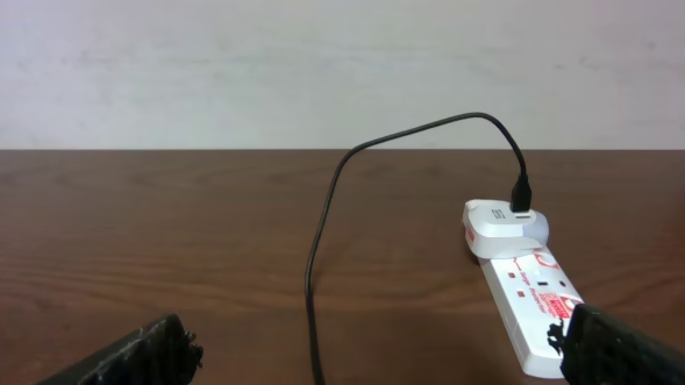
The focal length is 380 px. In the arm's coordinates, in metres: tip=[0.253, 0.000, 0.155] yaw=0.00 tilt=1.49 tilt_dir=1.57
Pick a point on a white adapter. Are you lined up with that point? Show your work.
White adapter: pixel (535, 294)
Spot straight below the gripper: below the picture
Gap right in the picture ≈ 0.130 m
Gap up in the picture ≈ 0.163 m
Picture right, in the arm's axes = (cos(yaw), sin(yaw)) = (cos(0.00), sin(0.00)) = (1.000, 0.000)
Picture up, in the arm's axes = (-sin(yaw), cos(yaw)) = (0.000, 1.000)
Move = gap right × picture right + gap up × picture up = 0.130 × (1.000, 0.000) + 0.163 × (0.000, 1.000) = (0.130, 0.163) m
Target = tip + move = (0.253, 0.000) + (0.130, 0.163) = (0.383, 0.163) m
Length of the move = √(0.130² + 0.163²) = 0.208 m
Lined up (within 0.02 m)? 0.208 ≥ 0.02, so no
